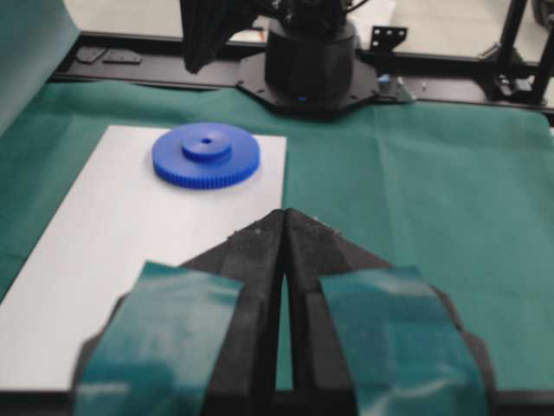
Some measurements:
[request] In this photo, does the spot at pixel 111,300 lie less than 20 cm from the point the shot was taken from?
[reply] No
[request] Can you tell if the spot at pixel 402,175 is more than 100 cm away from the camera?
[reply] No
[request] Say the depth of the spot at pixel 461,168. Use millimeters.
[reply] 673 mm
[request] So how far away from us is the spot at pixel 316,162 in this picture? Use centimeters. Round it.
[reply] 66 cm
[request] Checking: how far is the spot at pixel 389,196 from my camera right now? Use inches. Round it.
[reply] 24 in
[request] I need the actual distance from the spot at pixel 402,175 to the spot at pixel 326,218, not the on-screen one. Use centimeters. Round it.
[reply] 13 cm
